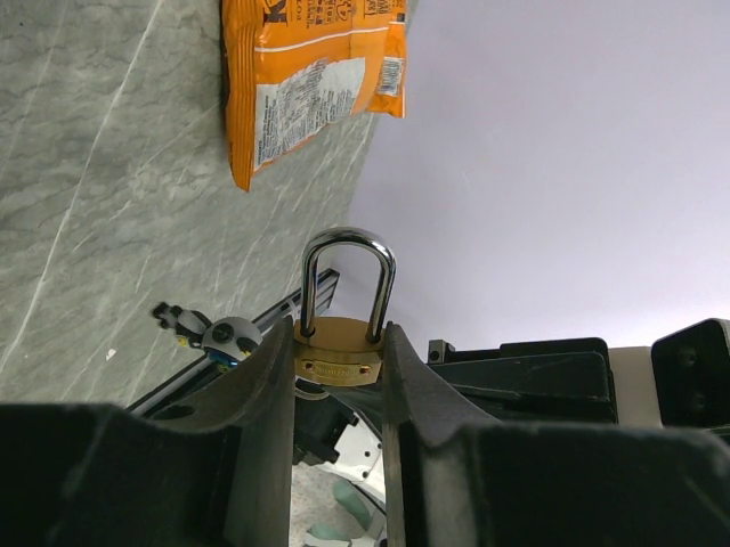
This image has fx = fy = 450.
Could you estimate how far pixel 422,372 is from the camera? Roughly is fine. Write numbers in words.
Ninety-eight millimetres.
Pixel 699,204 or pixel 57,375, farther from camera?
Pixel 699,204.
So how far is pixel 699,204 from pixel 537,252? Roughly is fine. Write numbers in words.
Two hundred four millimetres.
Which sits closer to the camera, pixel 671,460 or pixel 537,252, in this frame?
Pixel 671,460.
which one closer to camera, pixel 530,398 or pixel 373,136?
Pixel 530,398.
